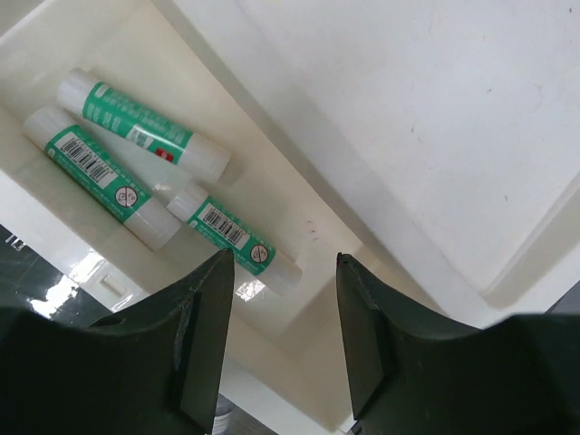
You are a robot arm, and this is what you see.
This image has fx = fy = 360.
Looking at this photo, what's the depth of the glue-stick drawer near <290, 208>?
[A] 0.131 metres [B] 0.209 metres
B
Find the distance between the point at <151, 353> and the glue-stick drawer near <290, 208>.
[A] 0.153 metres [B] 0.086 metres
A
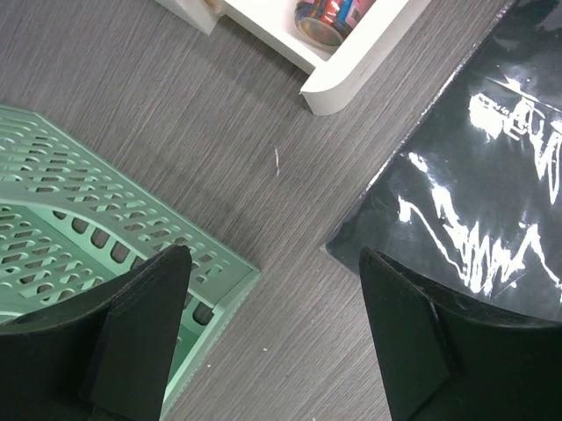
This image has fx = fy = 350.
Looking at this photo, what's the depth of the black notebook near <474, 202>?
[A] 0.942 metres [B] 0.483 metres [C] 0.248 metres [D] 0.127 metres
C
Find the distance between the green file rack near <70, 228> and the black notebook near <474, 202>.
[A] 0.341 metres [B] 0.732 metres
A
